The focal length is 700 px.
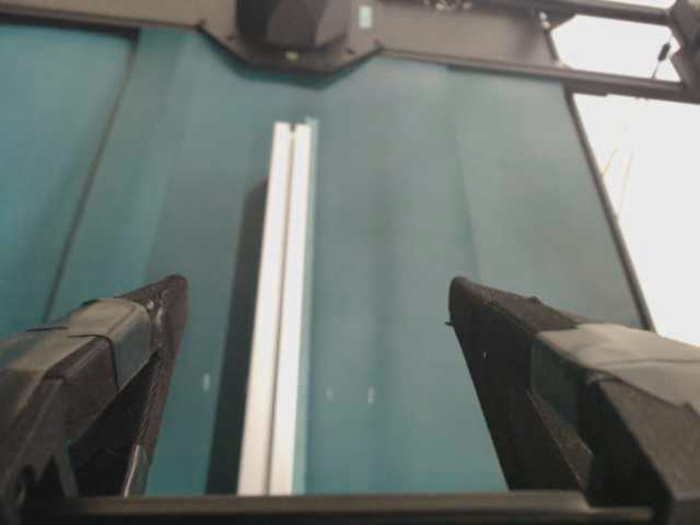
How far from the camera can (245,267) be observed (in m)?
0.538

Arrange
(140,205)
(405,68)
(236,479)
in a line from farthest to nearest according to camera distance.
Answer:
1. (405,68)
2. (140,205)
3. (236,479)

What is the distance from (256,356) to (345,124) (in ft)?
0.958

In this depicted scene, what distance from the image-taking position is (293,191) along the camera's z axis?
0.556 m

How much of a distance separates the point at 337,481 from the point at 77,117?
40.5cm

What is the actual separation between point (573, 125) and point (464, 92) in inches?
4.76

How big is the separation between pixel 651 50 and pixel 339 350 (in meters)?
0.608

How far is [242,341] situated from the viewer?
0.495m

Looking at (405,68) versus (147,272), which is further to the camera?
(405,68)

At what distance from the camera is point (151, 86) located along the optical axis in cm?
66.5

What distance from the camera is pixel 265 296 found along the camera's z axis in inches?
19.49

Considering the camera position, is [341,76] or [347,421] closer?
[347,421]

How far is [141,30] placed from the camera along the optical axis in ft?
2.368

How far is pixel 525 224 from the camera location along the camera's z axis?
2.031 ft

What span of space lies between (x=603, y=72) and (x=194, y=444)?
626 millimetres

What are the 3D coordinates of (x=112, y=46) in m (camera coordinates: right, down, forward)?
(-0.229, -0.215, 0.706)

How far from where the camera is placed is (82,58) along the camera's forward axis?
68.7 centimetres

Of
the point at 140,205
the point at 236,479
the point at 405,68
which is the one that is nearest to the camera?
the point at 236,479

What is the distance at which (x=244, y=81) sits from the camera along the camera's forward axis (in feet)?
2.272

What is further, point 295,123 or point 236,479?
point 295,123

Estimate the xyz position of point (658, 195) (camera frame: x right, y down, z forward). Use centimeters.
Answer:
(31.9, -6.2, 68.9)

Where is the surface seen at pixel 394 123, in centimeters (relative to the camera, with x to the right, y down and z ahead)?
(5.6, -13.2, 68.3)

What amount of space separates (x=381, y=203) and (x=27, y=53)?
38.3 cm
